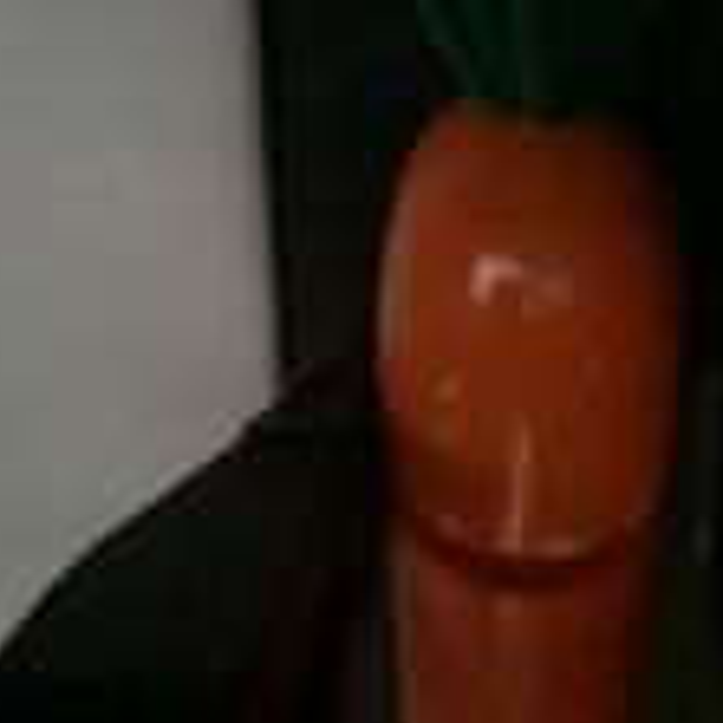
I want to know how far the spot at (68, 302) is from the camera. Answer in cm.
13.3
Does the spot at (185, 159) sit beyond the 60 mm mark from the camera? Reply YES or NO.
YES
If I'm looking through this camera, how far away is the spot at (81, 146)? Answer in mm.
121
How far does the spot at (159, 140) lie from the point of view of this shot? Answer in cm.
11.8
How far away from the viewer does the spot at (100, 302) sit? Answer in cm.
13.1
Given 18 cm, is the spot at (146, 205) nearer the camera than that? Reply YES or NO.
YES
